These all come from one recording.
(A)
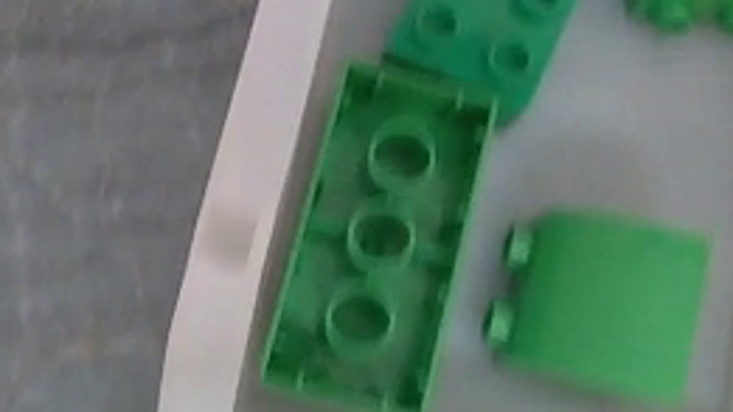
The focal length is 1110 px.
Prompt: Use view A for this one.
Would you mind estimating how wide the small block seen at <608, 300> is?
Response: 3.7cm.

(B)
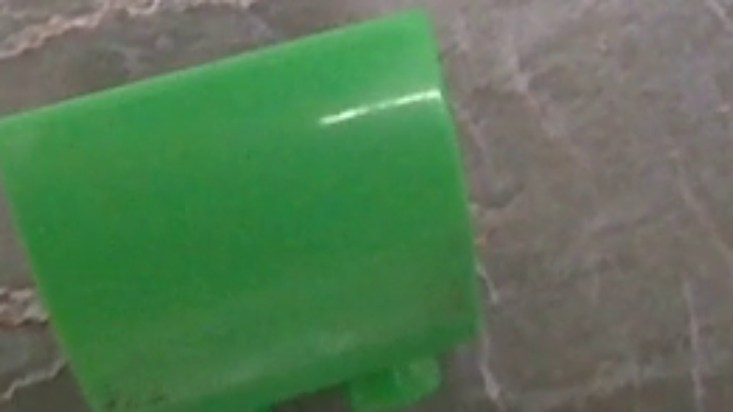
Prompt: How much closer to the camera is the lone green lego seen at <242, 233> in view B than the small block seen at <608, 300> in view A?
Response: 12.8cm.

